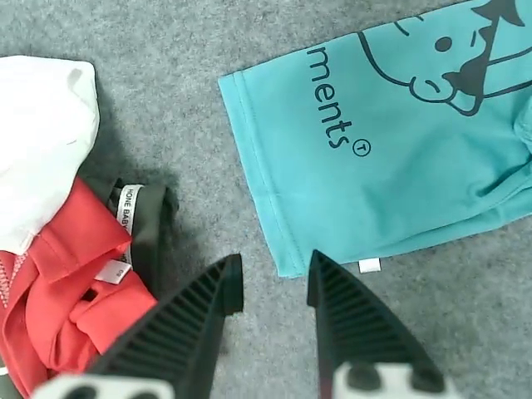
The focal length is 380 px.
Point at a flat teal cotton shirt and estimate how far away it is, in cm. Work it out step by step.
Location: (416, 190)
Edge pixels: (370, 27), (433, 245)
Size in pixels = √((433 - 370)² + (245 - 27)²) = 227 px
True size ≈ 14.1 cm
Depth = focal length · true size / size in pixels = 380 · 14.1 / 227 = 23.6 cm
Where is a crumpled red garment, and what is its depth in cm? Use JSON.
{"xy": [66, 292], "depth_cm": 18.5}
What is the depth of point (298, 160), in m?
0.238
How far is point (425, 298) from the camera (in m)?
0.255
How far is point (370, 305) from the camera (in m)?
0.103
